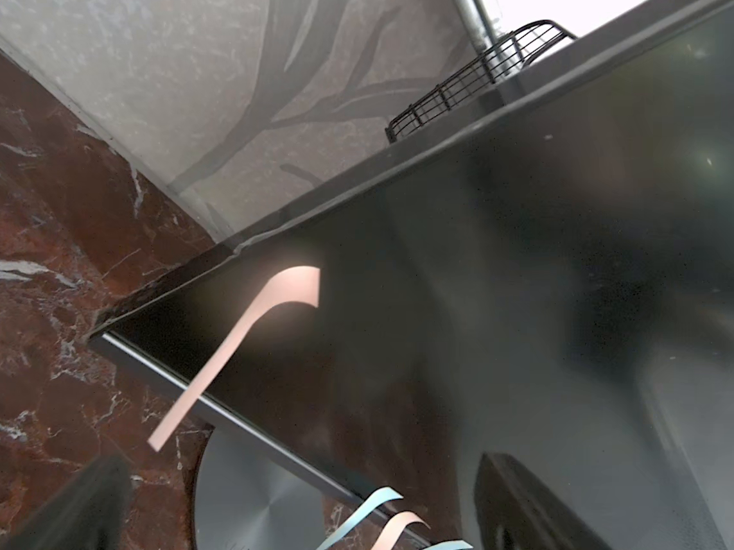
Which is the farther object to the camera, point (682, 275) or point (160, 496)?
point (160, 496)

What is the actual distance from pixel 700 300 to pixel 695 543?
266mm

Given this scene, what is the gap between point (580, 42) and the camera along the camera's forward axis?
0.352ft

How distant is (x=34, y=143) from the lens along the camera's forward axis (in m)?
0.358

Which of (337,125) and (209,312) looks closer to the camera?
(209,312)

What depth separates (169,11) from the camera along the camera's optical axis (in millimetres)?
378

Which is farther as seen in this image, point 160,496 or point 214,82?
point 214,82

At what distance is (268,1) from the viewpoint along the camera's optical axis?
15.10 inches

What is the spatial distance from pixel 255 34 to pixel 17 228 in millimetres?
277

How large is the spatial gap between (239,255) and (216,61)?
14.13 inches

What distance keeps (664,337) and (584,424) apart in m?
0.068

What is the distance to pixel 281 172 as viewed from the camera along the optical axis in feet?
1.737

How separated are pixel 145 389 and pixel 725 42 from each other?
1.415 feet

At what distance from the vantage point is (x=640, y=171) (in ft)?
0.401

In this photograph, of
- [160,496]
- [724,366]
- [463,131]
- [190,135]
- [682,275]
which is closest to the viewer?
[463,131]

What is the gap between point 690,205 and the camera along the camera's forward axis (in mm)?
130

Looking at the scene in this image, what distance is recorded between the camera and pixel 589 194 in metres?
0.127

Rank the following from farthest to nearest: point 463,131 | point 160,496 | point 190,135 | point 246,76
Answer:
point 190,135 > point 246,76 > point 160,496 > point 463,131

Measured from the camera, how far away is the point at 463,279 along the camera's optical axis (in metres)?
0.154

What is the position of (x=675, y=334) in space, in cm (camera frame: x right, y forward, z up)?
(10.6, 17.3, -1.8)

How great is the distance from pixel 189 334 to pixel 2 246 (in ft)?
0.848

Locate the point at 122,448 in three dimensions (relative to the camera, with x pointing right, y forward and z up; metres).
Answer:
(-0.209, 0.354, -0.138)

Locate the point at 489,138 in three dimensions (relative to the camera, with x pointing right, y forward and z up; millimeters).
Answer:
(30, 114, 33)
